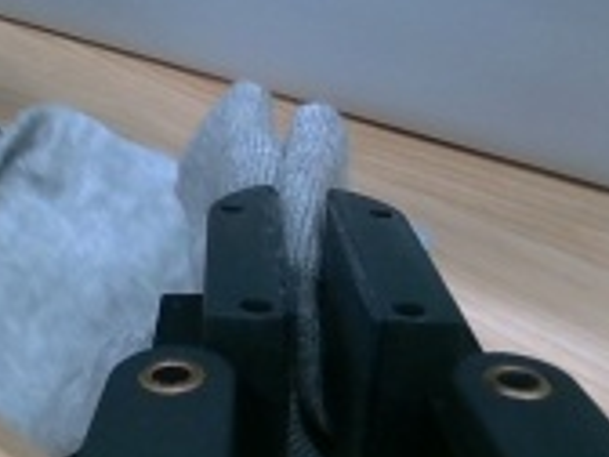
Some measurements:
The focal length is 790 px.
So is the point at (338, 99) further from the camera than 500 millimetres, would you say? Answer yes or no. no
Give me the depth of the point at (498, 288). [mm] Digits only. 194
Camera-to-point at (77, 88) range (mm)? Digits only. 240
